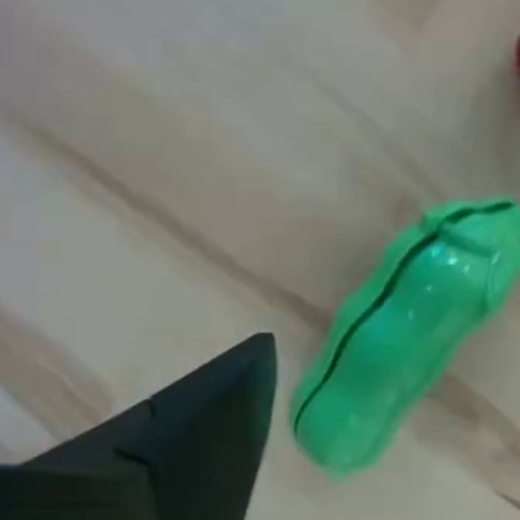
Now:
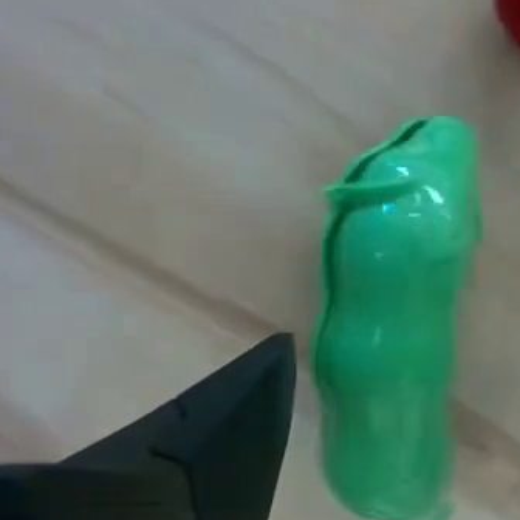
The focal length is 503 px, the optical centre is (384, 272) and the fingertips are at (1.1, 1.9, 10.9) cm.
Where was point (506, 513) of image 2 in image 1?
[489, 477]
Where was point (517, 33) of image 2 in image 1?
out of view
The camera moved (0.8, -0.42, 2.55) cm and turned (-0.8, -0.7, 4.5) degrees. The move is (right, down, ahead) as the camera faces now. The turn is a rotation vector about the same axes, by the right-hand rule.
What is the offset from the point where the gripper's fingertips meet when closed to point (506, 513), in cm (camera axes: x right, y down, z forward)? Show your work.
Same point in image 1: (489, 477)
Lens distortion: small
Without the rotation = (489, 477) rotated by (0.8, 0.7, -4.5) degrees = (510, 460)
Parallax in y = 460 - 513 = -53 px
Pixels from centre = 460 - 272 = 188 px
Depth = (focal length * move down - pixels from centre * move ahead) / parallax = (503 * (-0.42) - 188 * 2.55) / (-53) = (-211.26 - 479.4) / (-53) = -690.66 / (-53) = 13.0 cm
Right of the camera = (x - centre x) * depth / focal length = (506 - 384) * 13.0 / 503 = 3.2 cm
Down from the camera = (y - centre y) * depth / focal length = (513 - 272) * 13.0 / 503 = 6.2 cm
From the fingertips = (right, down, depth) - fingertips = (3.2, 6.2, 13.0) - (1.1, 1.9, 10.9) = (2.1, 4.3, 2.1) cm
If I closed now, would that point be between the fingertips? no
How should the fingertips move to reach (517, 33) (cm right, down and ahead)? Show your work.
Same point in image 1: out of view, so can't triangulate
Depth: about 9.7 cm
Right of the camera = (x - centre x) * depth / focal length = (517 - 384) * 9.7 / 503 = 2.6 cm
Down from the camera = (y - centre y) * depth / focal length = (33 - 272) * 9.7 / 503 = -4.6 cm
From the fingertips = (right, down, depth) - fingertips = (2.6, -4.6, 9.7) - (1.1, 1.9, 10.9) = (1.5, -6.5, -1.2) cm
If I closed now, would that point be between the fingertips? no
